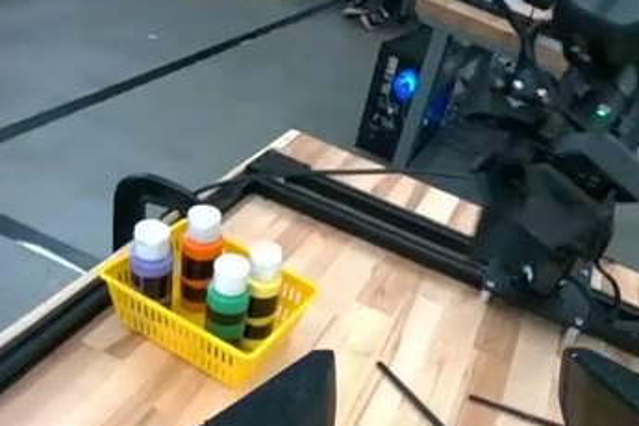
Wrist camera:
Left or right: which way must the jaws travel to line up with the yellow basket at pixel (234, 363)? Left, I think.
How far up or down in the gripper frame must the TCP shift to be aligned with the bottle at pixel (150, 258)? You'd move 9.5 cm down.
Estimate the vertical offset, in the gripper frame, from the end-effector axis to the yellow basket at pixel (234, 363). The gripper should go 17.3 cm down.
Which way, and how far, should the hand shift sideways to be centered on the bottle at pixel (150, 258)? 21.3 cm to the left or so.
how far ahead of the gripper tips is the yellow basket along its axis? About 32.4 cm.
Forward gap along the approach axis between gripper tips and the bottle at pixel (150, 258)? Roughly 35.4 cm.
